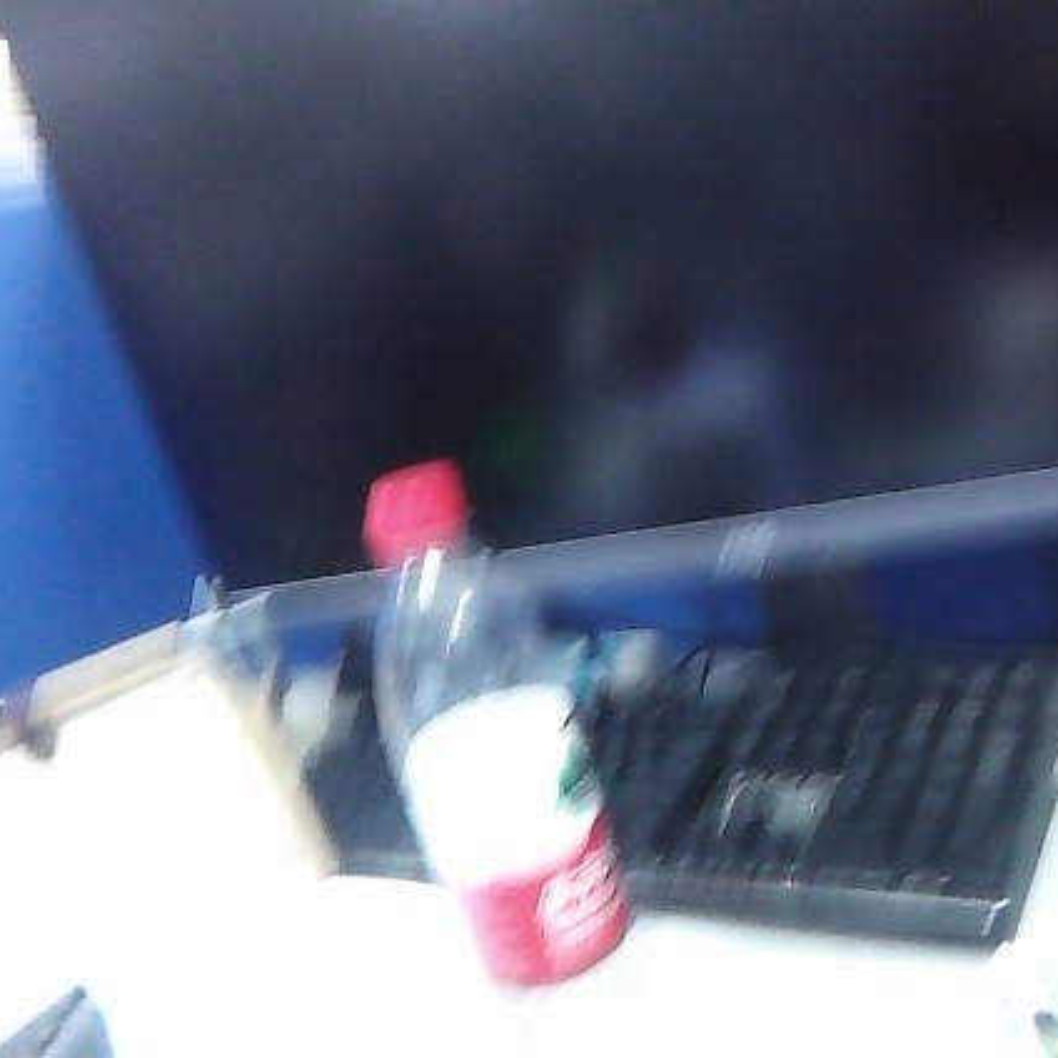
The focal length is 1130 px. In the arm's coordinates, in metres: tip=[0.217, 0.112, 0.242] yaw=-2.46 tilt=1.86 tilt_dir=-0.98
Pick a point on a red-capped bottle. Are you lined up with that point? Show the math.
Red-capped bottle: pixel (492, 759)
Going straight down, the gripper lands: below the image
Error right in the image: about -0.074 m
Error up in the image: about 0.277 m
Image right, in the arm's axes = (cos(yaw), sin(yaw)) = (cos(-2.46), sin(-2.46)) = (-0.777, -0.630)
Image up, in the arm's axes = (-sin(yaw), cos(yaw)) = (0.630, -0.777)
Move = error right * image right + error up * image up = -0.074 * (-0.777, -0.630) + 0.277 * (0.630, -0.777) = (0.232, -0.169) m
New position = tip + move = (0.217, 0.112) + (0.232, -0.169) = (0.449, -0.057) m
Distance to move = sqrt(0.232^2 + (-0.169)^2) = 0.287 m
Lined up (within 0.02 m)? 0.287 >= 0.02, so no
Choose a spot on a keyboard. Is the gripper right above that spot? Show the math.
Keyboard: pixel (837, 787)
Going straight down, the gripper lands: below the image
Error right in the image: about 0.040 m
Error up in the image: about 0.356 m
Image right, in the arm's axes = (cos(yaw), sin(yaw)) = (cos(-2.46), sin(-2.46)) = (-0.777, -0.630)
Image up, in the arm's axes = (-sin(yaw), cos(yaw)) = (0.630, -0.777)
Move = error right * image right + error up * image up = 0.040 * (-0.777, -0.630) + 0.356 * (0.630, -0.777) = (0.193, -0.302) m
New position = tip + move = (0.217, 0.112) + (0.193, -0.302) = (0.410, -0.190) m
Distance to move = sqrt(0.193^2 + (-0.302)^2) = 0.358 m
Lined up (within 0.02 m)? 0.358 >= 0.02, so no
